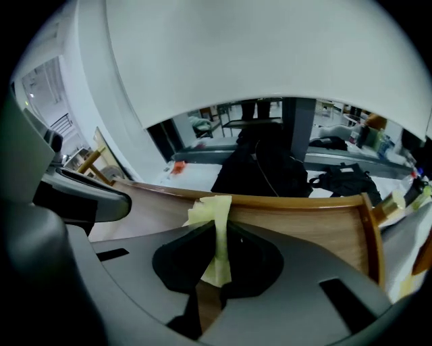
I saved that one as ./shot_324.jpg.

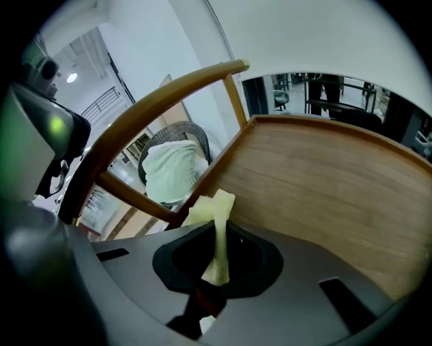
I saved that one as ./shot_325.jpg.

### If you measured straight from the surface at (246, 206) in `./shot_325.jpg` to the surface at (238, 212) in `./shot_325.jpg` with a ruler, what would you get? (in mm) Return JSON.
{"value_mm": 11}

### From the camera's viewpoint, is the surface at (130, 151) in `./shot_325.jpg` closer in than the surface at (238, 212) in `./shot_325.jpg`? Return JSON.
{"value": false}

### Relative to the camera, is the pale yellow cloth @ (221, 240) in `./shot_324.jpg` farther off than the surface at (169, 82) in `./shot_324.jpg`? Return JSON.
{"value": false}

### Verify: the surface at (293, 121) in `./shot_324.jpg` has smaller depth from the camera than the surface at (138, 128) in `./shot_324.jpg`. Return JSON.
{"value": true}

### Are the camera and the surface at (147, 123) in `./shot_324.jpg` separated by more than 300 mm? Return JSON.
{"value": true}

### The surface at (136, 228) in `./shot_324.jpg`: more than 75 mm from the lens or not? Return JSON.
{"value": true}

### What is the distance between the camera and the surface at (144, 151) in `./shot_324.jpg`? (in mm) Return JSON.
{"value_mm": 634}

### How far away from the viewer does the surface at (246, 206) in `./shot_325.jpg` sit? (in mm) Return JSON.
{"value_mm": 115}

